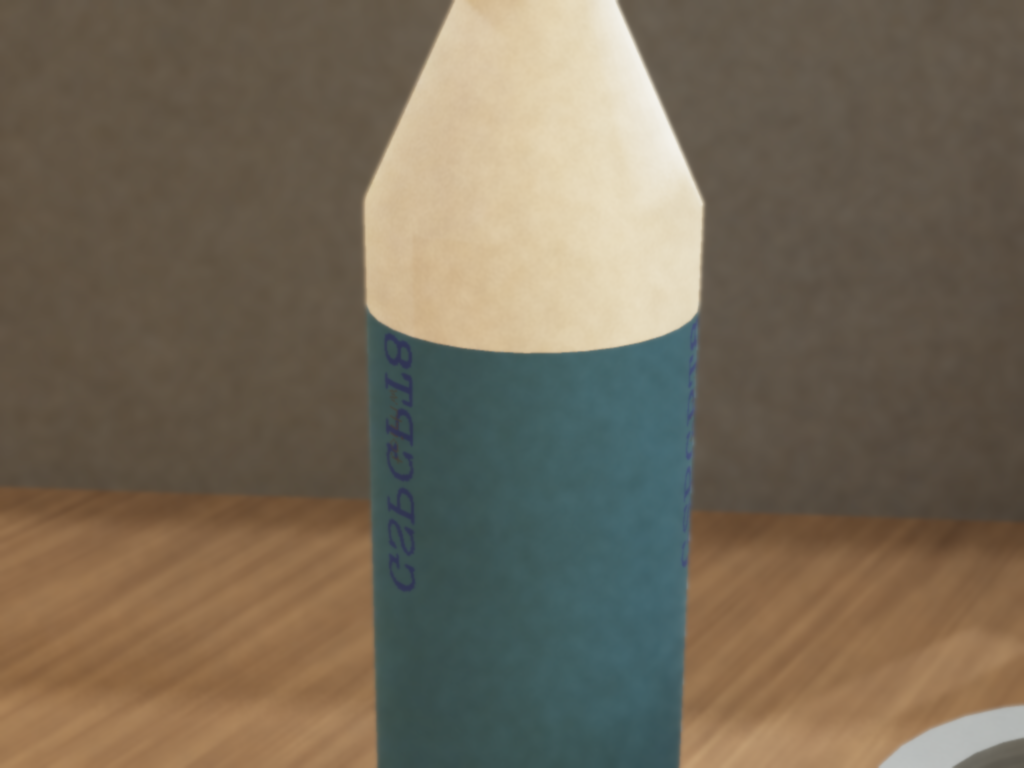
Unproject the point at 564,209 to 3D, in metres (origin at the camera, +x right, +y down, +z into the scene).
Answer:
(0.009, -0.029, 0.298)

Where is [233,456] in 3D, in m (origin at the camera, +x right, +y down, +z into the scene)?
(-0.081, 0.021, 0.525)

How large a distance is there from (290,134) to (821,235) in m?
0.146

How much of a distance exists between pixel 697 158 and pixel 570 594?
196 mm

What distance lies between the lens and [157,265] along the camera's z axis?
0.506 metres

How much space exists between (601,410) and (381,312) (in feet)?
0.140

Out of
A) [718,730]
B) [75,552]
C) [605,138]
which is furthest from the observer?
[75,552]

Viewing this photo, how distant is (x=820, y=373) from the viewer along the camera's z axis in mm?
503

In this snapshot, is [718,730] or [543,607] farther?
[718,730]

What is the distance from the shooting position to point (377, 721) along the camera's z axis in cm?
35.6

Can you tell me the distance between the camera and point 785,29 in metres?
0.471

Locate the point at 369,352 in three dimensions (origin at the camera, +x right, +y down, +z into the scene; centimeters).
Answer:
(-2.6, -0.6, 32.9)

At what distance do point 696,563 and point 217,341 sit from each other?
0.149 metres

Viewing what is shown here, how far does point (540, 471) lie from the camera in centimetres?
31.1

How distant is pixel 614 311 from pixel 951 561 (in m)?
0.219

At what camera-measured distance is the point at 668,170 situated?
0.311 m

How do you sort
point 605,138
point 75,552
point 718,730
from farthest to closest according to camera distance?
point 75,552
point 718,730
point 605,138

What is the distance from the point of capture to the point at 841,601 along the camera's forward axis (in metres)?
0.466

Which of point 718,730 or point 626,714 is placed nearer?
point 626,714

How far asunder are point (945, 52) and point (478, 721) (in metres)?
0.236

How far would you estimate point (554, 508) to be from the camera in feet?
1.029

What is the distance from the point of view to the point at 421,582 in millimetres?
326
